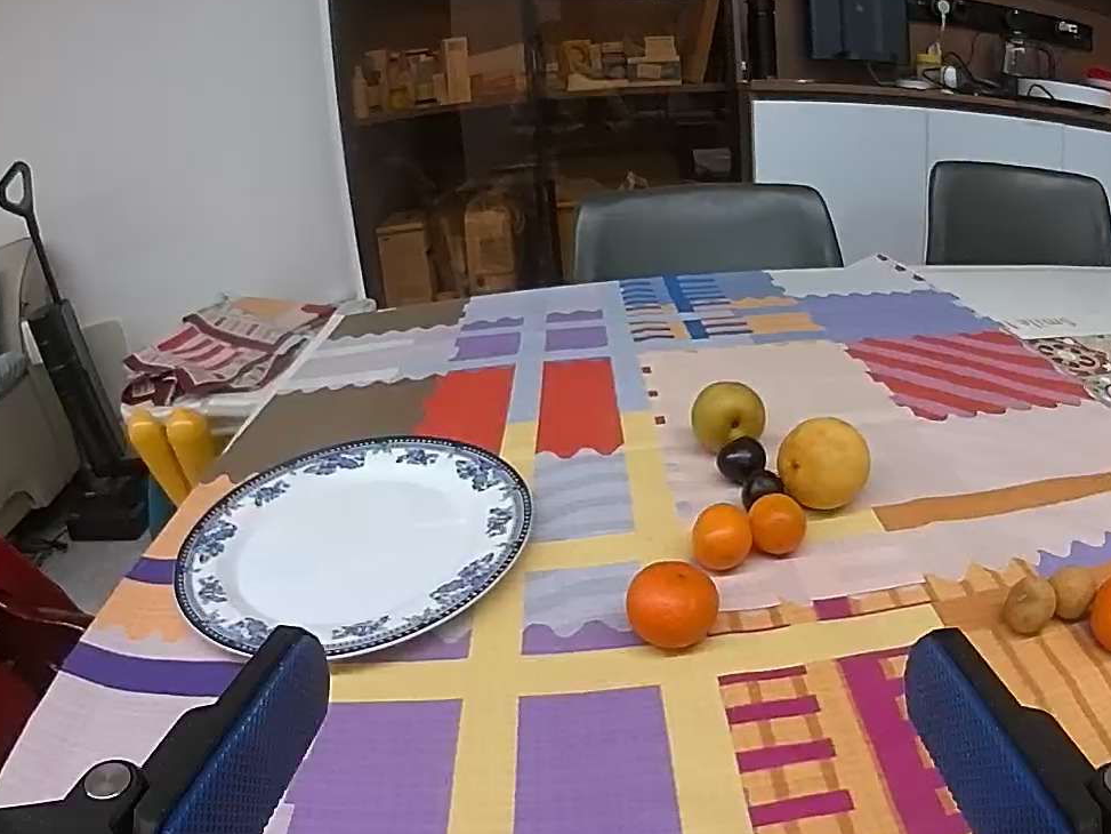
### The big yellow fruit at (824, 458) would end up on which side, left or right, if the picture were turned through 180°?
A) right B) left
B

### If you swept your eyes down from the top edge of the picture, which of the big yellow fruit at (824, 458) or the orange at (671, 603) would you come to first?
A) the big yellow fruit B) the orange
A

